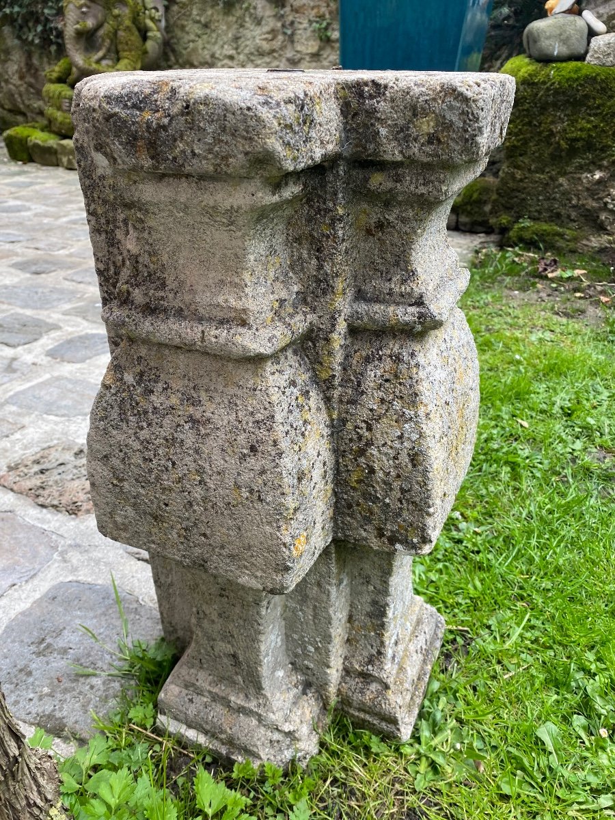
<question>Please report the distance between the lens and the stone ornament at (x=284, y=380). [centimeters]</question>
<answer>84.4 cm</answer>
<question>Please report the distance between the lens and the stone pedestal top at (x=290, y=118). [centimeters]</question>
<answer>74.1 cm</answer>
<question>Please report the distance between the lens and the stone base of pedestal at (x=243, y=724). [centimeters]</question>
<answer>100.5 cm</answer>
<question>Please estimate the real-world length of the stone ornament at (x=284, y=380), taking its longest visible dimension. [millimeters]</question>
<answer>582 mm</answer>
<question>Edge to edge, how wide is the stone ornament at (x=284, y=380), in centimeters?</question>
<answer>31.8 cm</answer>
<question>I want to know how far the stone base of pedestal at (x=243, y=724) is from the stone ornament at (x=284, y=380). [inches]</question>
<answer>14.8 in</answer>
